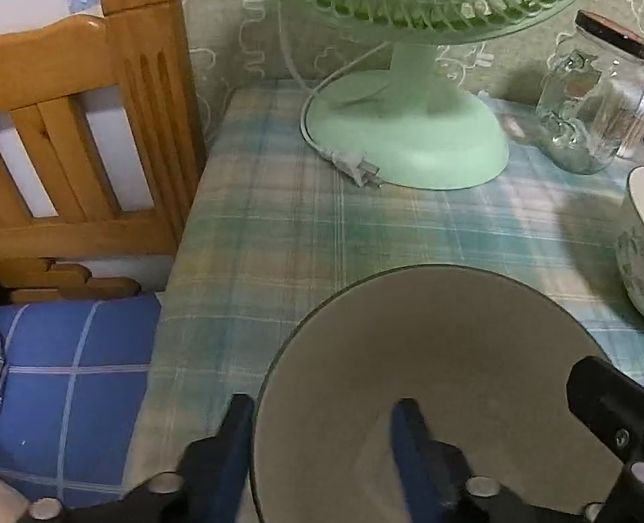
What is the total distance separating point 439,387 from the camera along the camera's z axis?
141mm

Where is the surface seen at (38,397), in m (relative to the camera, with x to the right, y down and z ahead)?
(-0.390, 0.176, 0.444)

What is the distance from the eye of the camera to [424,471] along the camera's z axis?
0.08 metres

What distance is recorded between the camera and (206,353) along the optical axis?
192mm

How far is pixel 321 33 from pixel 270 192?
20.3 centimetres

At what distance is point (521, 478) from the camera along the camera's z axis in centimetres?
11.9

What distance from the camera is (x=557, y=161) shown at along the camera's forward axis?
0.32 m

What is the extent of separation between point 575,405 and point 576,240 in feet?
0.67

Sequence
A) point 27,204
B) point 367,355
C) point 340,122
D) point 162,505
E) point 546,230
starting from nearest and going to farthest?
point 162,505, point 367,355, point 546,230, point 340,122, point 27,204

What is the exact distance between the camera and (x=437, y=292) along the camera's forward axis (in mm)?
139

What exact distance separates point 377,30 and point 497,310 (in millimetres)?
158

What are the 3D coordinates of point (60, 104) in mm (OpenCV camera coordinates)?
(-286, -180, 366)

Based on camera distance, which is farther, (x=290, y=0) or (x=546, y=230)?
(x=546, y=230)

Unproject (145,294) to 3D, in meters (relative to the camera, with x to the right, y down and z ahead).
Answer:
(-0.266, 0.046, 0.582)

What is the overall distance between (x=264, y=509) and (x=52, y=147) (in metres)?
0.49

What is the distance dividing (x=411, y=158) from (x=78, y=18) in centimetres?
34.1

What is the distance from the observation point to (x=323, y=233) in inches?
9.76

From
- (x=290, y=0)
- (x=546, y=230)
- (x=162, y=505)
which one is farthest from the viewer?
(x=546, y=230)

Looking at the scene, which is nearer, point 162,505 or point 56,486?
point 162,505

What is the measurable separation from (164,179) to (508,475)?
0.44 metres

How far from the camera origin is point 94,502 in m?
0.36

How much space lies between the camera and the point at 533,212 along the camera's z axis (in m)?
0.27

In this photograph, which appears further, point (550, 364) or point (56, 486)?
point (56, 486)
